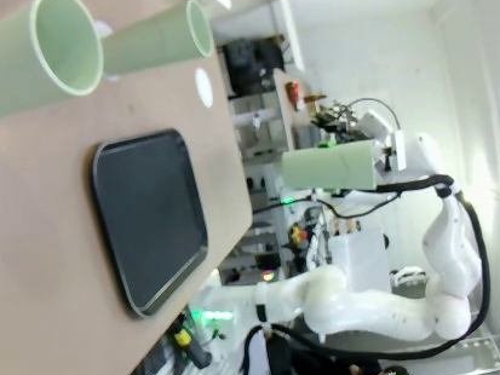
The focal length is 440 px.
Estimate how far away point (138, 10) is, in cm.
74.8
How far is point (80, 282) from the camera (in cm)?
51.8
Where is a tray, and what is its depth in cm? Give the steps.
Position in the image: (150, 220)
Edge pixels: (131, 138), (171, 295)
Apparent span = sqrt((171 - 131)^2 + (295 - 138)^2) = 162 px
Physical span: about 26.2 cm
Distance = focal length * physical span / apparent span = 440 * 26.2 / 162 = 71.2 cm
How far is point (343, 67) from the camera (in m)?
4.953
